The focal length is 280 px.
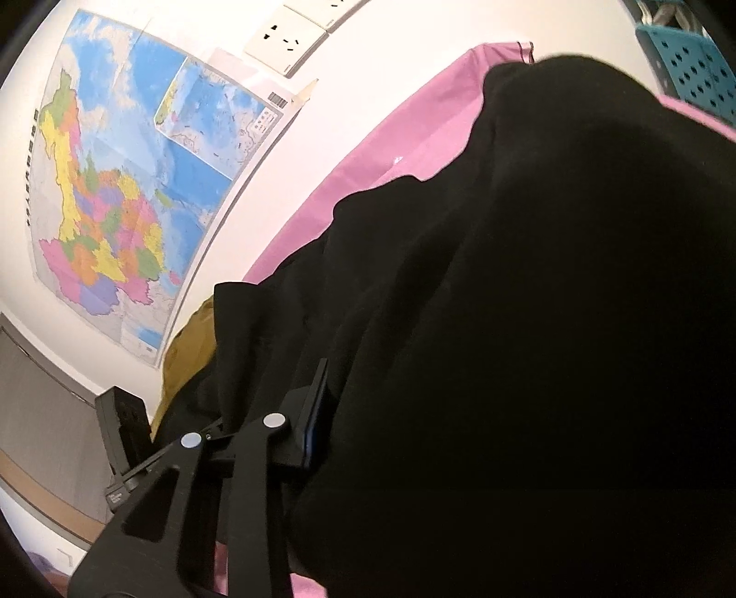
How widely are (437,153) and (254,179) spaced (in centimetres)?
29.5

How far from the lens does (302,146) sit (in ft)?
1.24

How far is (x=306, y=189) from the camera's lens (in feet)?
1.40

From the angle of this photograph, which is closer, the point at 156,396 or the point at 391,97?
the point at 391,97

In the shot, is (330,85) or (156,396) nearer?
(330,85)

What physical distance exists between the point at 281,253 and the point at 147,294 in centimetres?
40.6

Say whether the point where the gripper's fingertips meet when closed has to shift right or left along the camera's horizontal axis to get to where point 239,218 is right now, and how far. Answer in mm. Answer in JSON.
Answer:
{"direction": "left", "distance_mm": 228}

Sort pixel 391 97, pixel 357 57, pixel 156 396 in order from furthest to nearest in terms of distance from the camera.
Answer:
pixel 156 396 > pixel 391 97 > pixel 357 57

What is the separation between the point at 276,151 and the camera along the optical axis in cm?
37.7

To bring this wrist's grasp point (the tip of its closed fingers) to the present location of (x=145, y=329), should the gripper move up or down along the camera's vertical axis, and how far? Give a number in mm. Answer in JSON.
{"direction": "down", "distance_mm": 43}

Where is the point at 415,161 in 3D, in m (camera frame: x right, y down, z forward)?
(0.053, -0.162, 0.299)

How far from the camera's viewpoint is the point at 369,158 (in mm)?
379

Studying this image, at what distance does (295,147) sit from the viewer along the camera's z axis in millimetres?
377

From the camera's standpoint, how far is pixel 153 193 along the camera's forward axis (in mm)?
381

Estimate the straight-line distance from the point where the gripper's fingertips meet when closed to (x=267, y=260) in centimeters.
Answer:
42.1

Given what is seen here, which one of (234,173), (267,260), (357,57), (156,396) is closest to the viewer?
(357,57)

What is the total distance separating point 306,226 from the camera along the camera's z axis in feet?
1.47

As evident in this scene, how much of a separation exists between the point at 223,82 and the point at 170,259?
371mm

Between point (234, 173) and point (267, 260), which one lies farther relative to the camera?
point (267, 260)

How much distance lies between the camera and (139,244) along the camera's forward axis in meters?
0.45

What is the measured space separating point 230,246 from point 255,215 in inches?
3.52

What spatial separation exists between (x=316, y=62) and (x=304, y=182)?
19.5cm

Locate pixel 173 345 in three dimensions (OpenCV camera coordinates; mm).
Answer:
(-392, 87, 470)

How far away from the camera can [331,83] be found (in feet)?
1.02

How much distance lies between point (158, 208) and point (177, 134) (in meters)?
0.15

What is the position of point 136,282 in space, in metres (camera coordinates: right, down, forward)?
(-0.562, -0.047, 0.519)

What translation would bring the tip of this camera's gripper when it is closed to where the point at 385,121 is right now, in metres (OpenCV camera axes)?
(0.022, -0.292, 0.216)
